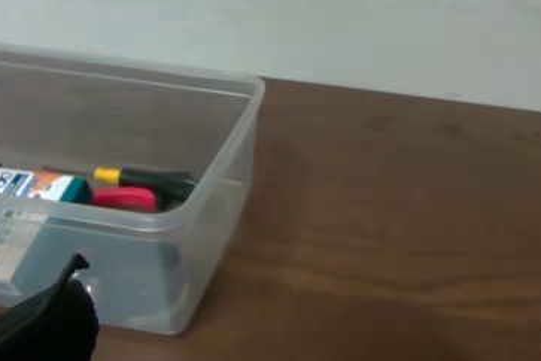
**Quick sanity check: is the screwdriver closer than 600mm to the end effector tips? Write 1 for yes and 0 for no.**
1

